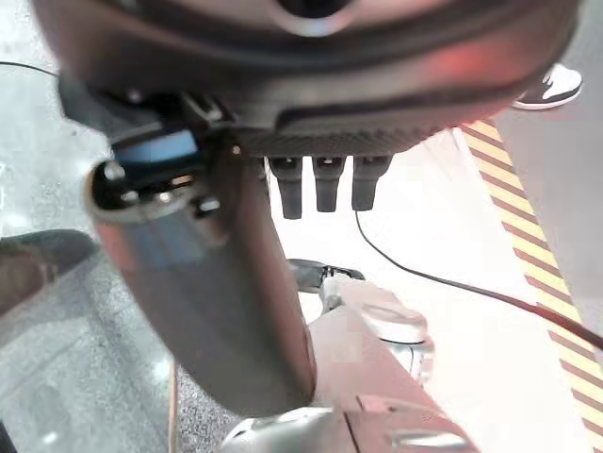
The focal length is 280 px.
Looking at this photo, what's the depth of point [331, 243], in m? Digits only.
0.615

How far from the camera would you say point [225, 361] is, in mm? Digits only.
67

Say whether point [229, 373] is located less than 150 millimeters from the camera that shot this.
Yes

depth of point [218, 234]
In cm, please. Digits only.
5.1

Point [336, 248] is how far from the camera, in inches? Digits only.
24.1

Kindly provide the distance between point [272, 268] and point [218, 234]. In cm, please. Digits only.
1.8

